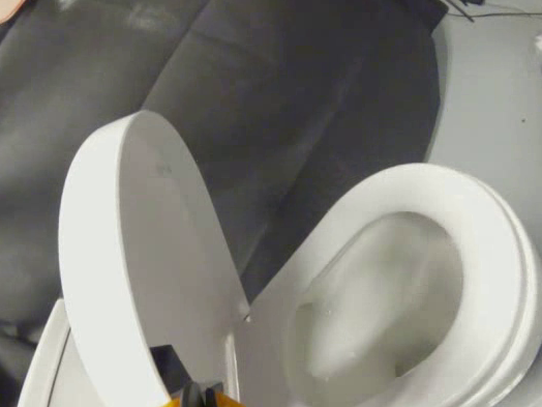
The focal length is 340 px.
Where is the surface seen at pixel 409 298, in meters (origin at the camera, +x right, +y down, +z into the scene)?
(0.186, 0.131, 0.405)

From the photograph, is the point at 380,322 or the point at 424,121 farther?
the point at 424,121

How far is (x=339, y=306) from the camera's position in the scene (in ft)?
1.40

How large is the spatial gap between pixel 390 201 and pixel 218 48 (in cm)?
50.2

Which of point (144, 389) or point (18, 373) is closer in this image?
point (144, 389)

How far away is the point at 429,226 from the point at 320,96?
1.589 feet

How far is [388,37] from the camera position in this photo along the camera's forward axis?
0.76 meters

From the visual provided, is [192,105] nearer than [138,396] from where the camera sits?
No

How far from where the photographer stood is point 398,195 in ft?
1.19

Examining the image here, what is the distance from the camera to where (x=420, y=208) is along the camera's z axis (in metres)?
0.33

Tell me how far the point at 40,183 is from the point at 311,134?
0.58 m

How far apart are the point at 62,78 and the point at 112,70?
0.10m

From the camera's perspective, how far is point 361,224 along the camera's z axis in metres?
0.39

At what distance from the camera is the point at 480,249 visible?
246 millimetres

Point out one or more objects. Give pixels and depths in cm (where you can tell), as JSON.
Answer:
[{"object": "seat", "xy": [506, 294]}, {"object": "pale floor", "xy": [498, 118]}, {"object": "toilet lid", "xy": [140, 264]}, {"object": "bowl", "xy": [372, 315], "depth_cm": 42.1}]

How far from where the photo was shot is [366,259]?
15.94 inches

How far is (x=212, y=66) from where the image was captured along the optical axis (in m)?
0.64

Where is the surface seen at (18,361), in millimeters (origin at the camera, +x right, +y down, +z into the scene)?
(-509, 352, 473)
